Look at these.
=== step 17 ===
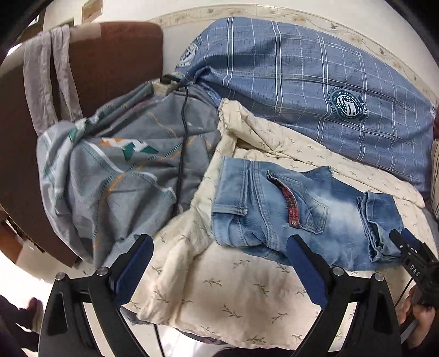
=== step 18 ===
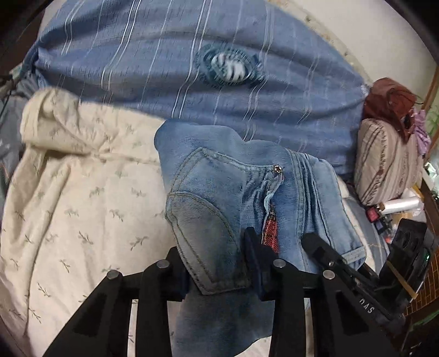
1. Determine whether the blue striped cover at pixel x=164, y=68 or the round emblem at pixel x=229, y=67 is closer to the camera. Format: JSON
{"answer": "blue striped cover"}
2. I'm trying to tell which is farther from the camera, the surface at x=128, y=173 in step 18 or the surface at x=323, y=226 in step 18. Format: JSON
{"answer": "surface at x=128, y=173 in step 18"}
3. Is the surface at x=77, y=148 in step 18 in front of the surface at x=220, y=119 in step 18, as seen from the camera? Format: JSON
{"answer": true}
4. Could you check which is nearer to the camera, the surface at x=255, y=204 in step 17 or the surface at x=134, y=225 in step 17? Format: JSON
{"answer": "surface at x=134, y=225 in step 17"}
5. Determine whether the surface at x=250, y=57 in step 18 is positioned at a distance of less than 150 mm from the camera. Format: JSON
{"answer": false}
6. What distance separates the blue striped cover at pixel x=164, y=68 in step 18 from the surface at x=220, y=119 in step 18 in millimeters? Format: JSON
{"answer_mm": 153}
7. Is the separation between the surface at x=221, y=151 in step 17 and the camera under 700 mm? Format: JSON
{"answer": true}
